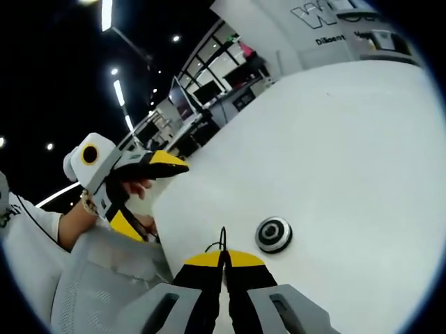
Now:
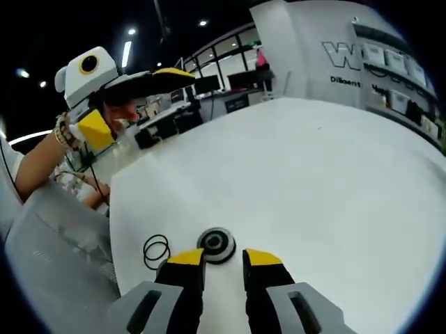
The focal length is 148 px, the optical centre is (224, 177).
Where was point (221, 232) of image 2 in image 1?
[276, 221]
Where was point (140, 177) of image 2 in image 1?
[180, 197]
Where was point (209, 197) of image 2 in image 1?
[252, 193]
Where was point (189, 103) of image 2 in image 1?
[200, 114]
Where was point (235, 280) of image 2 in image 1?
[298, 260]
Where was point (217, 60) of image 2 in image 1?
[206, 67]
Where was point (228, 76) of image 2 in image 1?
[224, 77]
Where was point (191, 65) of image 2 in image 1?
[186, 80]
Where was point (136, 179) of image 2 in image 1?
[176, 200]
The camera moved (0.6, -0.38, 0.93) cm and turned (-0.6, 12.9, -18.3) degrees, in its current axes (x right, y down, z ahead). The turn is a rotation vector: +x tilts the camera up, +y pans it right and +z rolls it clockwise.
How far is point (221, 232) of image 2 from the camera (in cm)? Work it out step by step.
Same point in image 1: (276, 221)
Lens distortion: small
With the camera's turn undone = (276, 221) rotated by (0.6, -12.9, 18.3) degrees = (226, 226)
Parallax in y = 226 − 232 = -6 px, too small to triangulate
Depth by eye ≈ 15.3 cm
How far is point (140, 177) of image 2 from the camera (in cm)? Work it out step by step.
Same point in image 1: (180, 197)
Lens distortion: too large to triangulate
Depth by eye ≈ 36.1 cm
